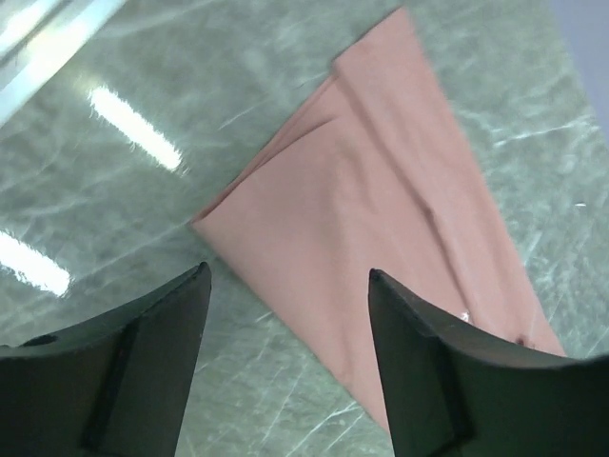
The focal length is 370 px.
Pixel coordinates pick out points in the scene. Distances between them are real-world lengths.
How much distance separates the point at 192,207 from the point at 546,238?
0.439 m

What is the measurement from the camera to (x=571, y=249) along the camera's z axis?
0.500 m

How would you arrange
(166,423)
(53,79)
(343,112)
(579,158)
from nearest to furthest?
(166,423) → (53,79) → (343,112) → (579,158)

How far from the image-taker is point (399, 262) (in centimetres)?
35.3

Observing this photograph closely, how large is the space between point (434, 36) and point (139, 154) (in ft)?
0.915

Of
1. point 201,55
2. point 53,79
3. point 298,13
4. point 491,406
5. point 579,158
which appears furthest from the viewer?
point 579,158

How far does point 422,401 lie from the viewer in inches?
3.10

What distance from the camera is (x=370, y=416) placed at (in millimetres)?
379

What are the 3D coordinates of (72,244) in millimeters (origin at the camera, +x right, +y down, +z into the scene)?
(-147, 9, 236)

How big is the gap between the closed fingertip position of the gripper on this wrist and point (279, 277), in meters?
0.153

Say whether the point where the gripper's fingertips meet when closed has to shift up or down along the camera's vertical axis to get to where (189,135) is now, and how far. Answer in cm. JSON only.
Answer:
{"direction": "up", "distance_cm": 8.4}

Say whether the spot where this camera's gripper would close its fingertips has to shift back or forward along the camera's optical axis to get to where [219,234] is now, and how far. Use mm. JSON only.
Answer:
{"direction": "forward", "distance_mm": 120}

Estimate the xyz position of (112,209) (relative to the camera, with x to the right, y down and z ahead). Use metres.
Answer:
(-0.125, -0.014, 0.243)

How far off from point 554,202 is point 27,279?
546 mm

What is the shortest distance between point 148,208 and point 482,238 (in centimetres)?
34.0

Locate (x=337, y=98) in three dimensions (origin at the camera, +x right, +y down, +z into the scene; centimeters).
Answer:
(2.8, -10.8, 30.4)

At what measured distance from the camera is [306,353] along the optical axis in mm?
331

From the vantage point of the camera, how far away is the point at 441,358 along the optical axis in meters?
0.068

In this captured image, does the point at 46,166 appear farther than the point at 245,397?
No

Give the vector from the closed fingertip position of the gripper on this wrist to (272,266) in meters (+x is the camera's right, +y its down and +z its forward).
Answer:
(-0.018, 0.010, 0.147)

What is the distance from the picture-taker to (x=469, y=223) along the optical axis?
1.293 feet

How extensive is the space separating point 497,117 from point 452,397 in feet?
1.334

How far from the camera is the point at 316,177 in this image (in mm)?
298

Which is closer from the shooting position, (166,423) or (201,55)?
(166,423)

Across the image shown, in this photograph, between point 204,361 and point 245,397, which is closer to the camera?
point 204,361

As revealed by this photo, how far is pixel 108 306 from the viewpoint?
25.1cm

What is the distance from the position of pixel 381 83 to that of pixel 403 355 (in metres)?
0.278
